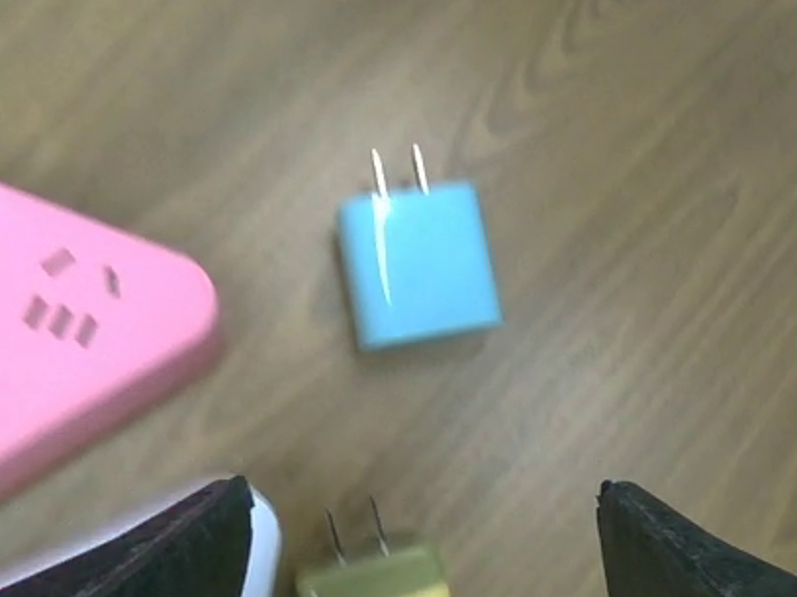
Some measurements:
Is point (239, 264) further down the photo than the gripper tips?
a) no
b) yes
a)
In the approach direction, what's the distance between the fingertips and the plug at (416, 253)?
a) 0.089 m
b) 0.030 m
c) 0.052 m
a)
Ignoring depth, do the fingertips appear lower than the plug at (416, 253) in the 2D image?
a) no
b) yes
b)
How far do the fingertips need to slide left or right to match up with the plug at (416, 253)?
0.005 m to the left
